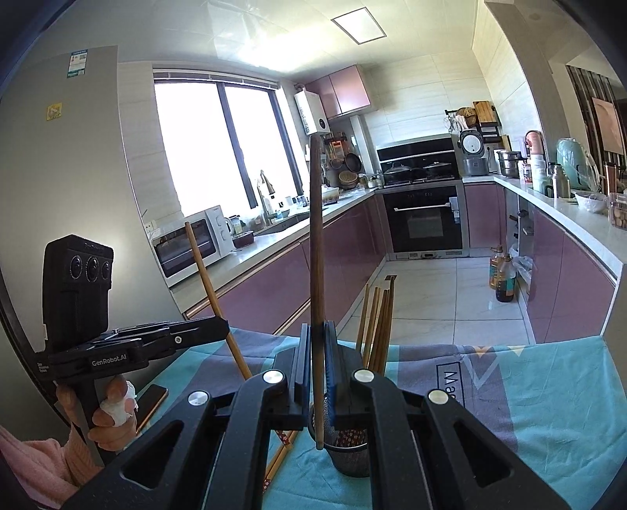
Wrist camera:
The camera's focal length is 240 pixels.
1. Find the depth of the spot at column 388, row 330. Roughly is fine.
9 inches.
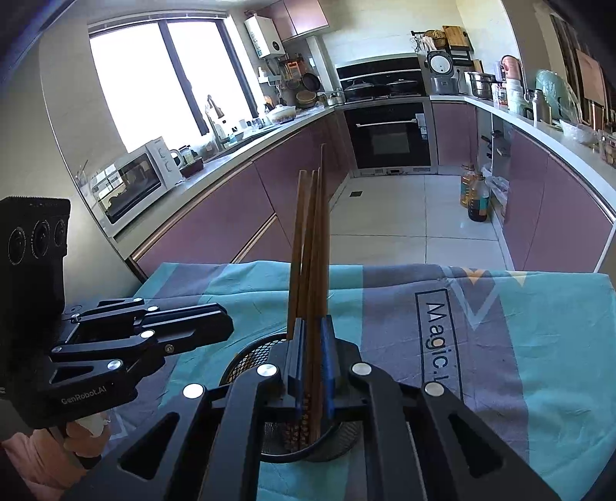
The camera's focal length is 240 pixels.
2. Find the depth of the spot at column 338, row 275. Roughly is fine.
12 inches.
